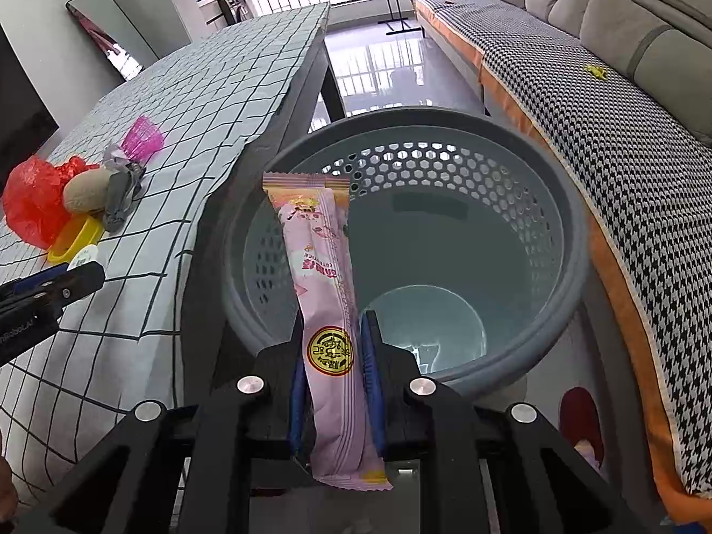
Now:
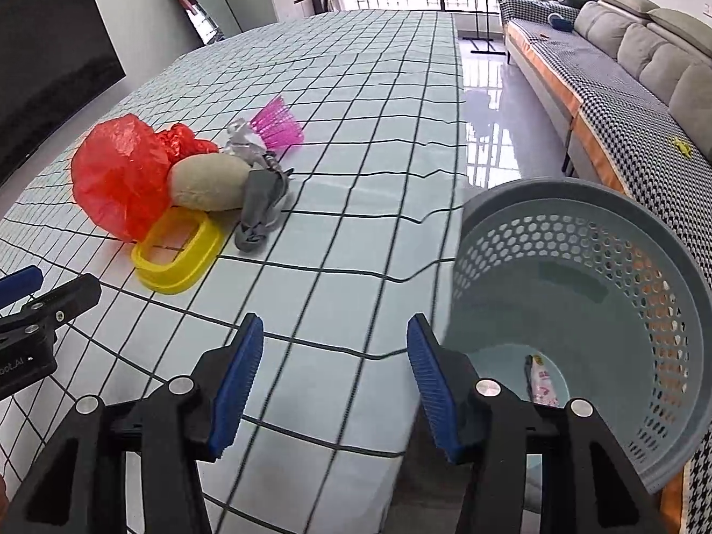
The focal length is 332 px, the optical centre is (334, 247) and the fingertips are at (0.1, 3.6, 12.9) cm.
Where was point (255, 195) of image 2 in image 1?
[114, 191]
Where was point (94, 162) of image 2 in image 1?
[14, 195]
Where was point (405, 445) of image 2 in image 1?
[170, 324]
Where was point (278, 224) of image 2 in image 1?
[132, 209]
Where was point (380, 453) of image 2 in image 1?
[154, 331]
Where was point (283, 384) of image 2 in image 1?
[118, 307]
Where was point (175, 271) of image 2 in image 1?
[67, 257]
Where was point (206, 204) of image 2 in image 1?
[84, 206]
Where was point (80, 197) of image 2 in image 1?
[12, 223]
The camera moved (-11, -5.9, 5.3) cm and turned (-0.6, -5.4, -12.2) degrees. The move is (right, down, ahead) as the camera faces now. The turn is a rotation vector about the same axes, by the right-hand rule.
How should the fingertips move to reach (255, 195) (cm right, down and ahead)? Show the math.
In image 1: (114, 191)
Lens distortion: too large to triangulate
Estimated depth ≈ 21.8 cm
Right of the camera = (x − centre x) × depth ÷ focal length = (255 − 334) × 21.8 ÷ 332 = -5.2 cm
Down from the camera = (y − centre y) × depth ÷ focal length = (195 − 247) × 21.8 ÷ 332 = -3.4 cm
Offset = (right, down, depth) − fingertips = (-5.2, -3.4, 21.8) − (0.1, 3.6, 12.9) = (-5.3, -7.0, 8.9) cm
If I closed now, would that point be between the fingertips? no
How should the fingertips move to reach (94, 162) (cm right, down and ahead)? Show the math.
In image 1: (14, 195)
Lens distortion: too large to triangulate
Estimated depth ≈ 18.0 cm
Right of the camera ≈ -16.6 cm
Down from the camera ≈ -5.9 cm
Offset = (right, down, depth) − fingertips = (-16.6, -5.9, 18.0) − (0.1, 3.6, 12.9) = (-16.7, -9.5, 5.1) cm
If I closed now, would that point be between the fingertips? no
